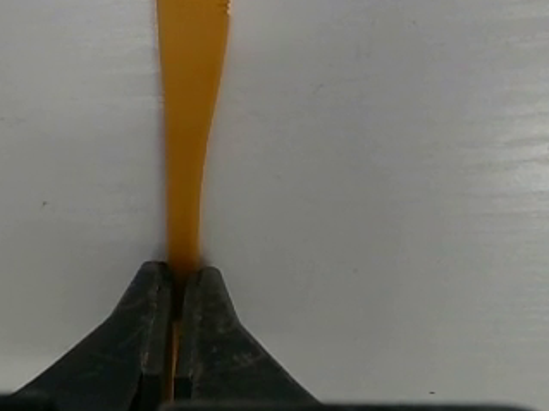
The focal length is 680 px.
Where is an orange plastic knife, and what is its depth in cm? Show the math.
Position in the image: (190, 33)
Edges: (159, 37), (228, 34)
Apparent span = √((228 − 159)² + (37 − 34)²) = 69 px
Real span ≈ 1.3 cm
Distance = focal length × real span ÷ apparent span = 680 × 1.3 ÷ 69 = 12.8 cm
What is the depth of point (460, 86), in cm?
12.9
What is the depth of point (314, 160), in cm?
13.8
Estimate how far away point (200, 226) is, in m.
0.147
